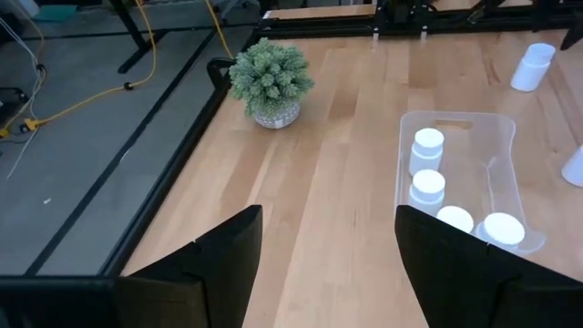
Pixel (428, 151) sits 399 mm from the camera.
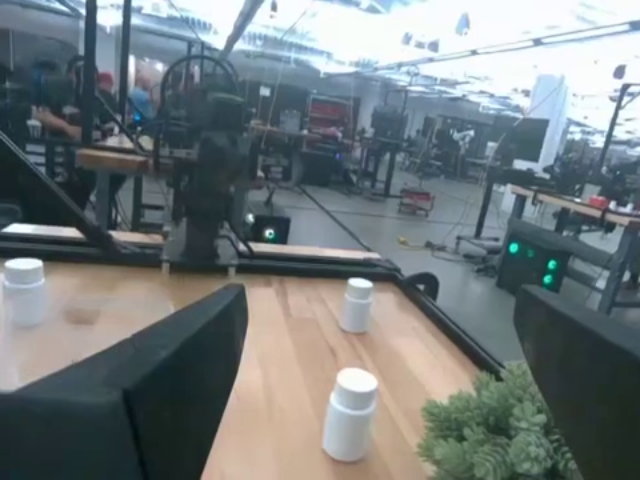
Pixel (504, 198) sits 5020 mm from the camera.
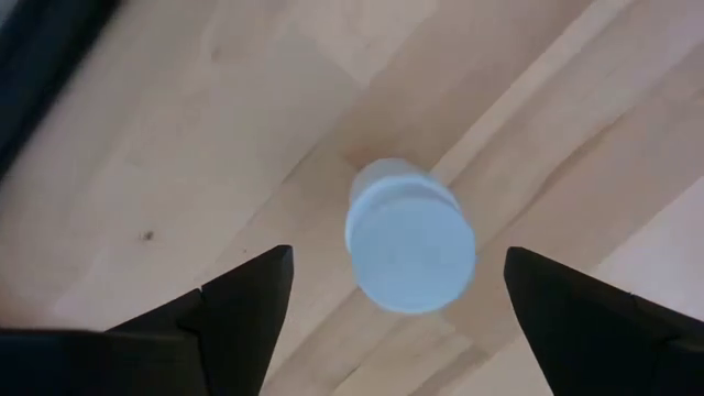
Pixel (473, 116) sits 166 mm from the camera.
